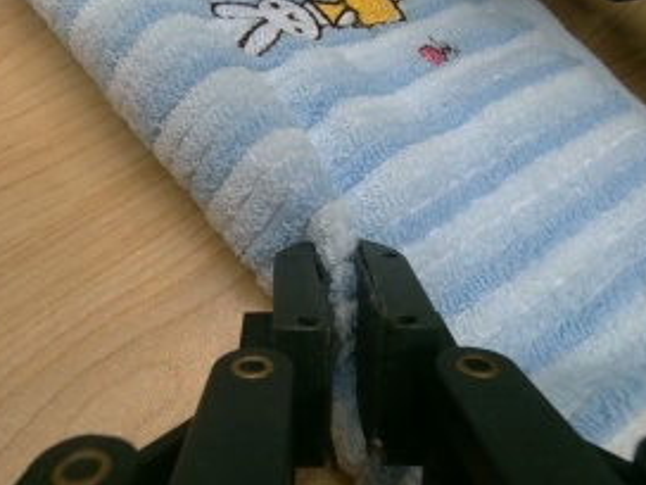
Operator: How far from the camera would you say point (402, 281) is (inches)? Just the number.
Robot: 3.3
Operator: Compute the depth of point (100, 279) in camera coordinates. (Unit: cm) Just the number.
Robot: 10.9
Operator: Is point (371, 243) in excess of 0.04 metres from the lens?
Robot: yes
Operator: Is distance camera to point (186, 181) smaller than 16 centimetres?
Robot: yes
